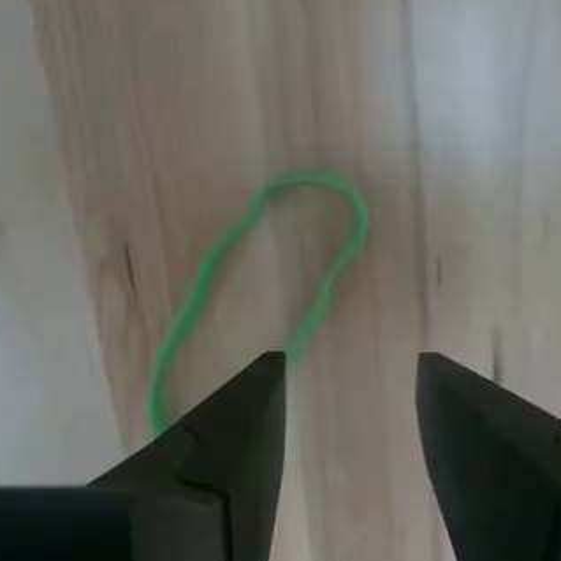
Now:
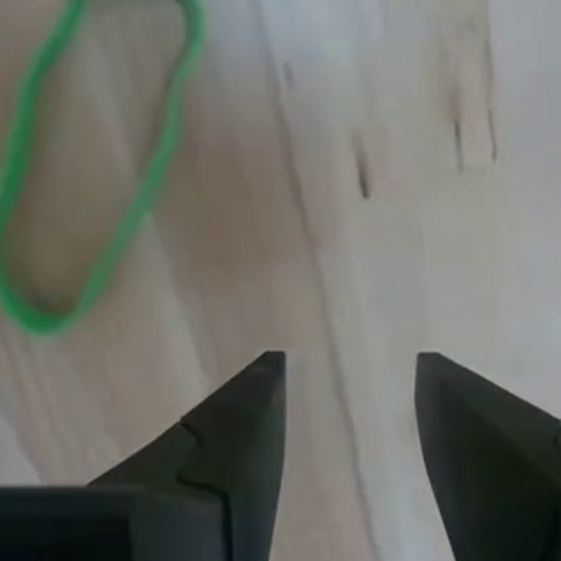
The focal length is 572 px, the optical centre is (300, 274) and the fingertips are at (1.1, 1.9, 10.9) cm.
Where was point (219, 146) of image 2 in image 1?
[362, 323]
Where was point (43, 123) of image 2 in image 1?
[216, 289]
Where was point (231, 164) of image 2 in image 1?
[371, 339]
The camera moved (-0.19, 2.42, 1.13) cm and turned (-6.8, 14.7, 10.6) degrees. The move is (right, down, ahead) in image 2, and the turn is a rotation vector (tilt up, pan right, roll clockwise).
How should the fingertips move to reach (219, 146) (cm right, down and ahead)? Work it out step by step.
In image 1: (362, 323)
Lens distortion: small
Corrected for the turn = (362, 323) rotated by (6.8, -14.7, -10.6) degrees = (217, 256)
Disparity in y = 256 - 146 = 110 px
Pixels from centre = 256 - 274 = -18 px
Depth = (focal length * move down - pixels from centre * move ahead) / disparity = (572 * 2.42 - (-18) * 1.13) / 110 = (1384.24 - (-20.34)) / 110 = 1404.58 / 110 = 12.8 cm
Right of the camera = (x - centre x) * depth / focal length = (219 - 300) * 12.8 / 572 = -1.8 cm
Down from the camera = (y - centre y) * depth / focal length = (146 - 274) * 12.8 / 572 = -2.9 cm
Offset = (right, down, depth) - fingertips = (-1.8, -2.9, 12.8) - (1.1, 1.9, 10.9) = (-2.9, -4.8, 1.9) cm
Would the fingertips close on that exact spot? no
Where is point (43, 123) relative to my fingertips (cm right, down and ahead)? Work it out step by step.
In image 1: (216, 289)
Lens distortion: small
Corrected for the turn = (216, 289) rotated by (6.8, -14.7, -10.6) degrees = (55, 250)
Disparity in y = 250 - 123 = 127 px
Pixels from centre = 250 - 274 = -24 px
Depth = (focal length * move down - pixels from centre * move ahead) / disparity = (572 * 2.42 - (-24) * 1.13) / 127 = (1384.24 - (-27.12)) / 127 = 1411.36 / 127 = 11.1 cm
Right of the camera = (x - centre x) * depth / focal length = (43 - 300) * 11.1 / 572 = -5.0 cm
Down from the camera = (y - centre y) * depth / focal length = (123 - 274) * 11.1 / 572 = -2.9 cm
Offset = (right, down, depth) - fingertips = (-5.0, -2.9, 11.1) - (1.1, 1.9, 10.9) = (-6.1, -4.8, 0.2) cm
Would the fingertips close on that exact spot? no
